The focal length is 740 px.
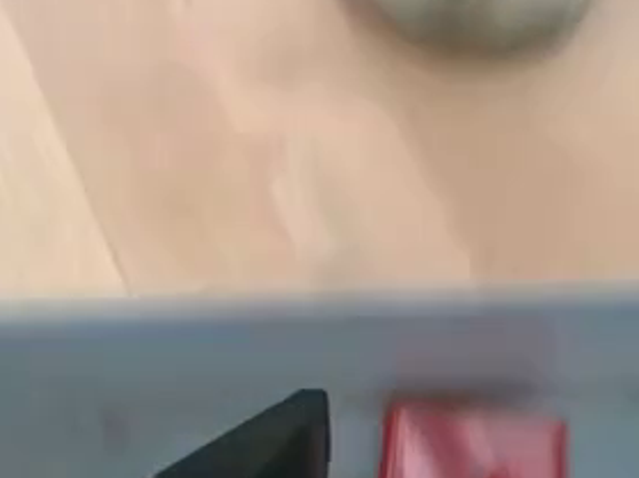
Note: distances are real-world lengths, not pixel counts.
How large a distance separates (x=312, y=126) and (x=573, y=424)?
0.396ft

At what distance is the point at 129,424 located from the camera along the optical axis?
202 millimetres

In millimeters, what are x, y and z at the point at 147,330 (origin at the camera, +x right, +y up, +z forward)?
(-46, -26, 212)

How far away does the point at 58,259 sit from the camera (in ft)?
0.73

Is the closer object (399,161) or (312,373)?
(312,373)

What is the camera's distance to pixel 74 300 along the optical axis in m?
0.22

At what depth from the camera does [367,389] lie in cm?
20.5

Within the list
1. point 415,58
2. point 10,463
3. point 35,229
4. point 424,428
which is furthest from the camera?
point 415,58

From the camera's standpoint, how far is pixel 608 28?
257 millimetres

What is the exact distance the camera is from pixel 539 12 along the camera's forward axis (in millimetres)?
242

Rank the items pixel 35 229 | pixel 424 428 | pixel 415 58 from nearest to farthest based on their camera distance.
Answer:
pixel 424 428
pixel 35 229
pixel 415 58

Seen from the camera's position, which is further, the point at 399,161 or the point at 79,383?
the point at 399,161

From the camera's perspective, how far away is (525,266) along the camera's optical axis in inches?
8.65

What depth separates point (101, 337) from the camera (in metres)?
0.21

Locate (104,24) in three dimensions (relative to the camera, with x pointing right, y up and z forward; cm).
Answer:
(-6.7, 6.8, 25.7)

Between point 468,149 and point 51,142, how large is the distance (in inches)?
4.96

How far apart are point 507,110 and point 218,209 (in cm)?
9.8

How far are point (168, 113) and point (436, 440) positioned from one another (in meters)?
0.14

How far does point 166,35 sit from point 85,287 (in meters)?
0.09

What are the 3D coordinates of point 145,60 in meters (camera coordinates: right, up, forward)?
(-0.053, 0.056, 0.251)

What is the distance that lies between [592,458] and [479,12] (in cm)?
14.2

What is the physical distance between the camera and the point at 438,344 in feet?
0.69
